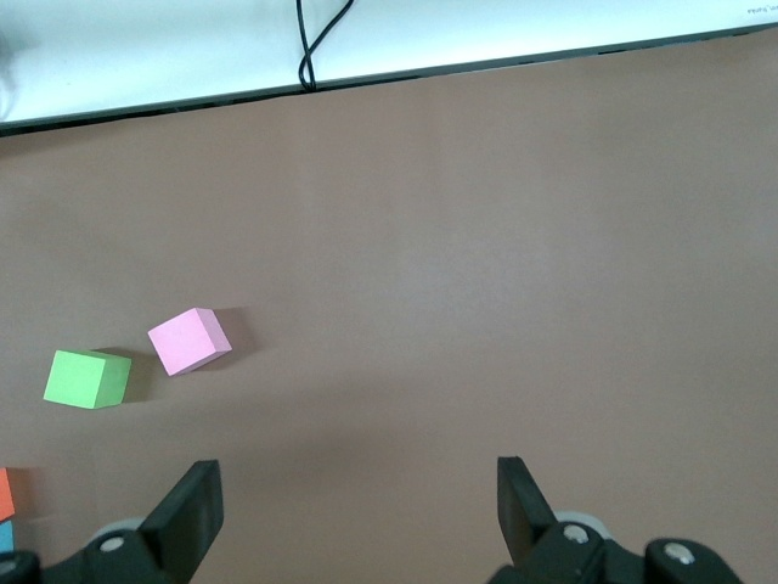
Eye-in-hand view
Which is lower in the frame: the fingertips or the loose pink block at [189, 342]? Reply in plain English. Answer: In the frame, the fingertips appear lower than the loose pink block at [189, 342].
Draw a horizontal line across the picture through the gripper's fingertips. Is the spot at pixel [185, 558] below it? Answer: Yes.
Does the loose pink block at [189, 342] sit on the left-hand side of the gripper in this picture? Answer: yes
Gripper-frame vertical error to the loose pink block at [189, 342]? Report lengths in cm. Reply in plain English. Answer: In the gripper's frame, the vertical correction needed to align with the loose pink block at [189, 342] is 4.2 centimeters down.
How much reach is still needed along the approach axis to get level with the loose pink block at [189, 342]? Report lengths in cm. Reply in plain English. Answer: The gripper's remaining advance to be level with the loose pink block at [189, 342] is 38.7 centimeters.
